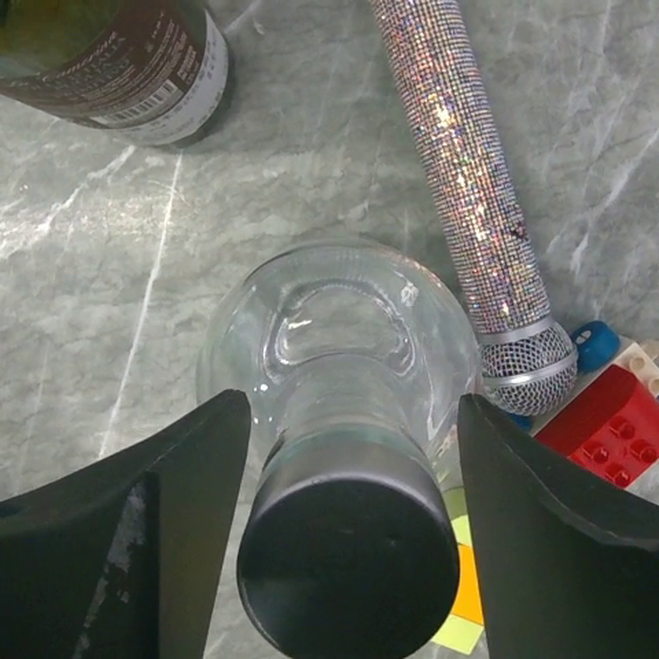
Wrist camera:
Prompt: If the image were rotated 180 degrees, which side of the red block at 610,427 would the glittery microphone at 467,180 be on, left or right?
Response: Right.

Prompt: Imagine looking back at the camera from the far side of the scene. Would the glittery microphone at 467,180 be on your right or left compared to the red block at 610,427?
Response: Right.

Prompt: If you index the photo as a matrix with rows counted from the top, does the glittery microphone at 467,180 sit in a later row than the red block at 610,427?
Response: No.

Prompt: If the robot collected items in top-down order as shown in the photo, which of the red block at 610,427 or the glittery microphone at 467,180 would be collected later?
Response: The red block.

